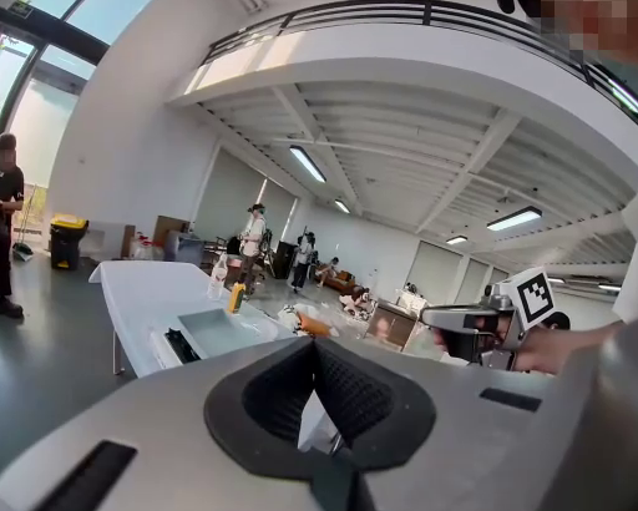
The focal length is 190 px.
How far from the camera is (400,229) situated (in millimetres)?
4745

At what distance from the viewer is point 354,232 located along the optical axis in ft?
16.655

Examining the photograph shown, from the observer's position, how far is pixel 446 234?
4261mm

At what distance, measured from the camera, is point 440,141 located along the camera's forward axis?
163.1cm

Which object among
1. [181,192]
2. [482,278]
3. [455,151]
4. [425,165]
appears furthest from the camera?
[482,278]

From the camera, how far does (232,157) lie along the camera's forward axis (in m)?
3.504

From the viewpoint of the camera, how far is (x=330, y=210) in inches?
205.89

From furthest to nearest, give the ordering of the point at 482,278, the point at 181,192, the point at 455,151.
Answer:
the point at 482,278 > the point at 181,192 > the point at 455,151

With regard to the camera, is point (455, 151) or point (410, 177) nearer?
point (455, 151)

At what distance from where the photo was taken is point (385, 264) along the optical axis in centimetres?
487.1

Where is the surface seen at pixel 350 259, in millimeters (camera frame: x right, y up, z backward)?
(871, -122, -5122)

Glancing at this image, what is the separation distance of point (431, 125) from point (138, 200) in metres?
3.920

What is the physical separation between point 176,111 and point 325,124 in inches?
94.99

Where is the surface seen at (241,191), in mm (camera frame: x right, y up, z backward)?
(-1831, 1506, -4074)

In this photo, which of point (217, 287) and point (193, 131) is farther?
point (193, 131)

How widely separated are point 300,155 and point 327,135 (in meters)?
0.478

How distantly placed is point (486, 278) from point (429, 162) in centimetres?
447.0

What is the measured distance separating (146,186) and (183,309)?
9.290 ft

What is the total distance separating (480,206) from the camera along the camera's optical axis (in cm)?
253.3

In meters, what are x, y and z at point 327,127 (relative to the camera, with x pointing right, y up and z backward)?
(0.119, 1.702, -2.202)

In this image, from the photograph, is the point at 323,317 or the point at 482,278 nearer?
the point at 323,317

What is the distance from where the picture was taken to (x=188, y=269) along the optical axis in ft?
3.497

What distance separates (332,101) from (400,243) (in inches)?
154.88
